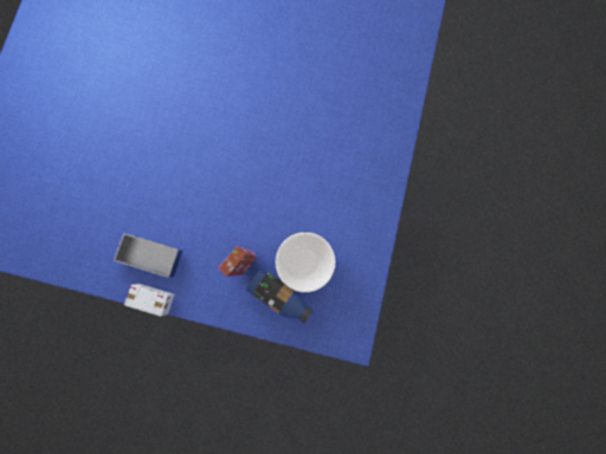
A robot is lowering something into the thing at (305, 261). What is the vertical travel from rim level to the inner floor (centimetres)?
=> 4.5cm
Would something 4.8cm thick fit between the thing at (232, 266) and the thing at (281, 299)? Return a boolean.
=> false
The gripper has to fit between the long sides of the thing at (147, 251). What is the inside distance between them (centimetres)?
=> 5.2cm
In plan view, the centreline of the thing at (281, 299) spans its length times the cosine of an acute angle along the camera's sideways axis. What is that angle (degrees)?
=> 34°
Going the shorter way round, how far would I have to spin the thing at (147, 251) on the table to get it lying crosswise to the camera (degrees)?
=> 16°
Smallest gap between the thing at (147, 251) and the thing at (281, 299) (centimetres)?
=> 15.3cm
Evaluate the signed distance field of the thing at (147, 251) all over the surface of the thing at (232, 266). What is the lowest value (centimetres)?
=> 11.2cm
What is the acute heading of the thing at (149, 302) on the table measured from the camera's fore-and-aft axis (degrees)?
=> 70°
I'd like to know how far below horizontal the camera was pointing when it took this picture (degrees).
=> 83°
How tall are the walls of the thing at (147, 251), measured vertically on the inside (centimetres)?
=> 2.5cm
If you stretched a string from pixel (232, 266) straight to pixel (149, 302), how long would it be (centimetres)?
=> 21.2cm
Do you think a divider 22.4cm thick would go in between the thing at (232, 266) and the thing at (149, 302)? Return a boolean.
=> false
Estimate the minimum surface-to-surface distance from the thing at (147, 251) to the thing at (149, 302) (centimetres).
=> 3.3cm
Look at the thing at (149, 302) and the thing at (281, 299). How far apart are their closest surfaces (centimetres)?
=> 15.0cm
